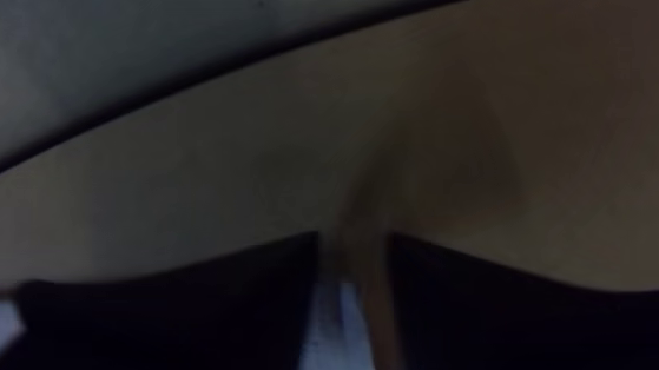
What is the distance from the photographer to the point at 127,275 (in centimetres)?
13.3

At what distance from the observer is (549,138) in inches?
4.71

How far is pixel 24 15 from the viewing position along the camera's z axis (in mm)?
96

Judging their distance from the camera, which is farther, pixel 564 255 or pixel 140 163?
pixel 140 163

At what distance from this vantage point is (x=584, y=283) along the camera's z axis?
110mm

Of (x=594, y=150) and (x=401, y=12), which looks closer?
(x=594, y=150)

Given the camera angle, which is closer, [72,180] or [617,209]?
[617,209]

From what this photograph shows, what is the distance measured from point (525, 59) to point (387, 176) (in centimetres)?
6.5

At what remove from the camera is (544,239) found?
0.115m

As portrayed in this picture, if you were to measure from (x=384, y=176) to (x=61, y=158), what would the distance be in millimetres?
135

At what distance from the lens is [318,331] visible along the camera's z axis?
0.117m

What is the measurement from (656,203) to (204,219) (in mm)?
158

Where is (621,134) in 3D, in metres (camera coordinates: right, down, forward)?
(0.103, -0.015, 0.115)

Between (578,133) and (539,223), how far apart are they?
0.034 m

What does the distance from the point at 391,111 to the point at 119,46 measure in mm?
101

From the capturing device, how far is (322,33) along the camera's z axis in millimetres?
153

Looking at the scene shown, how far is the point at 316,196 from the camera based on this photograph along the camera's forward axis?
12.8 cm

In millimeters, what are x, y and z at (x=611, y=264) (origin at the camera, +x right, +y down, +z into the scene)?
(92, 29, 109)

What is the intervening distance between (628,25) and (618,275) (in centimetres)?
9.9

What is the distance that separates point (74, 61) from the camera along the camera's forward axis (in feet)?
0.413

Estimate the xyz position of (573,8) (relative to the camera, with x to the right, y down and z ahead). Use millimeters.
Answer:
(95, -67, 126)
